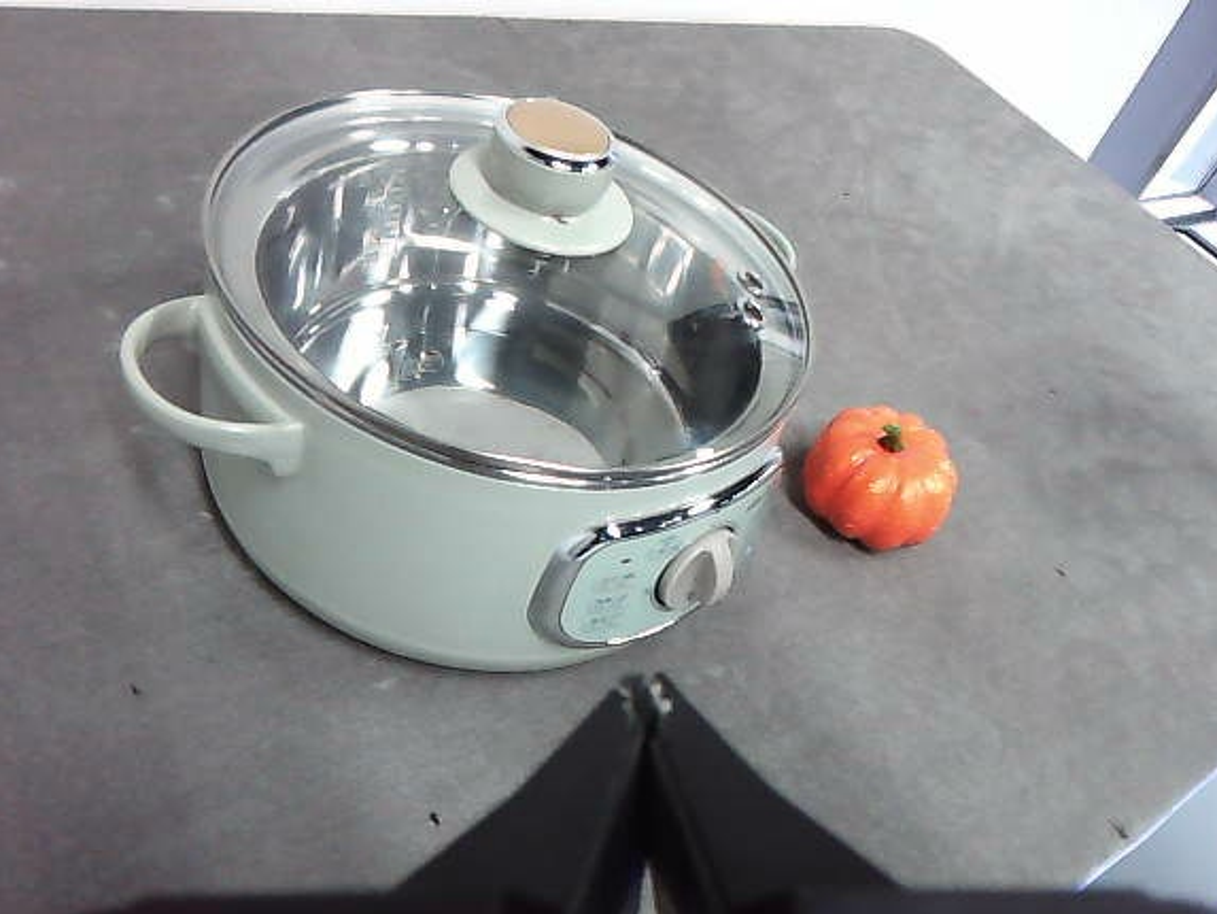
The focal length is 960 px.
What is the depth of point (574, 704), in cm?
42.2
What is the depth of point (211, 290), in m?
0.336
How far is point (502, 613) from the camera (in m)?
0.362
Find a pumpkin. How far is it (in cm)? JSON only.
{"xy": [880, 479], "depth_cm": 50.8}
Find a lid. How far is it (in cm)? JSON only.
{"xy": [644, 362], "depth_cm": 49.9}
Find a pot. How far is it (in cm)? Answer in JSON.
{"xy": [504, 351], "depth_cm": 51.5}
